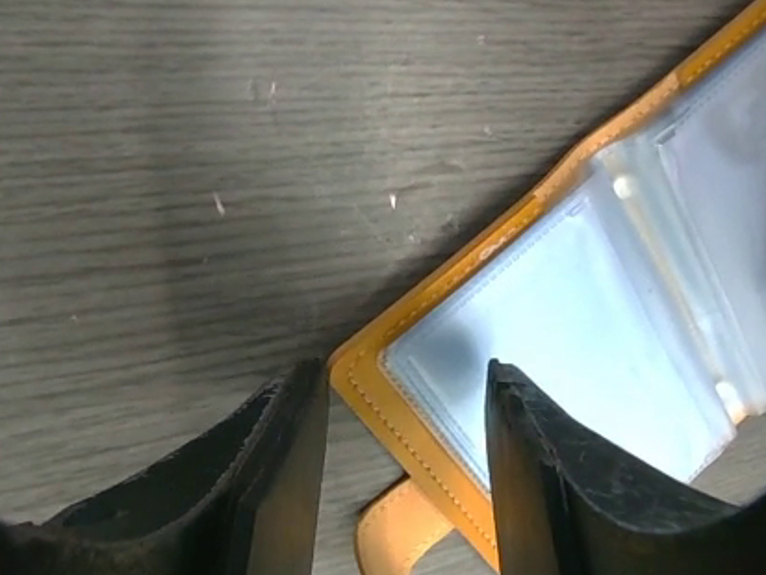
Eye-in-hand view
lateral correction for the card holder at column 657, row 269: Right
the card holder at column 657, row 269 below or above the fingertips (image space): Above
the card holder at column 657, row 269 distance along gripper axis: 34mm
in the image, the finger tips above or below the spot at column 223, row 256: Below
